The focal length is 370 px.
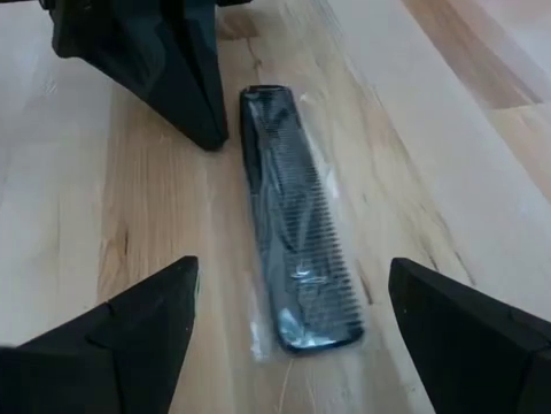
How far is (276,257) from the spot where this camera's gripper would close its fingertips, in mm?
28

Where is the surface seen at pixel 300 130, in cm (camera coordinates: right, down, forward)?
(1.1, -3.5, 17.2)

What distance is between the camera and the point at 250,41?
8.38 inches

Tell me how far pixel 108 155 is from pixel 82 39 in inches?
1.94

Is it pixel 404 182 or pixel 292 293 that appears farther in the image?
pixel 404 182

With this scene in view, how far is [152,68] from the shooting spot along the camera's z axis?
0.483 ft

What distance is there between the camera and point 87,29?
0.488 ft

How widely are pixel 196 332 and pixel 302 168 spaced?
0.258 feet

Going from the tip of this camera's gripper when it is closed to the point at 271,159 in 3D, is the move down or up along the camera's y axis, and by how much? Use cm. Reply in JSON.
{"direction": "up", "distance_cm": 3.9}

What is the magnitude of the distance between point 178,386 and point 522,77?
21.1 cm

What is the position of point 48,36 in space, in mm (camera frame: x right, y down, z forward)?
(-138, -104, 220)

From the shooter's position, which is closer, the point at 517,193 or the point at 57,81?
the point at 517,193

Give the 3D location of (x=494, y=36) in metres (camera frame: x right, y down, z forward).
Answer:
(0.122, -0.095, 0.212)

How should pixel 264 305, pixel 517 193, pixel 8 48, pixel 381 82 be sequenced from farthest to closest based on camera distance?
pixel 8 48 → pixel 381 82 → pixel 517 193 → pixel 264 305

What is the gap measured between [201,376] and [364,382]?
0.05 meters

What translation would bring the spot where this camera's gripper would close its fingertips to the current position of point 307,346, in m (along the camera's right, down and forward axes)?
(0.004, 0.026, 0.010)

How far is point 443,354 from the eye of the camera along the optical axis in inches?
3.20

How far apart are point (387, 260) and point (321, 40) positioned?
137mm

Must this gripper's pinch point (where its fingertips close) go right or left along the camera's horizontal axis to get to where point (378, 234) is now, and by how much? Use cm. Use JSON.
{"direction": "right", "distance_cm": 3.3}

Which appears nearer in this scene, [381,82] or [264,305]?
[264,305]

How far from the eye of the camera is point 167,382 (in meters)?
0.08

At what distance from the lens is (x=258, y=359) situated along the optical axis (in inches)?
4.64

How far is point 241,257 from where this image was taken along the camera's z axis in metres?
0.14

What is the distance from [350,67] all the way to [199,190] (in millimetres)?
107

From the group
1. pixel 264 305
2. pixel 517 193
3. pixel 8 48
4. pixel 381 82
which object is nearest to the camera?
pixel 264 305

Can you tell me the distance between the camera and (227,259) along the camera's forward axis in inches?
5.40

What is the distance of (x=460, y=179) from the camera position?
0.514 ft
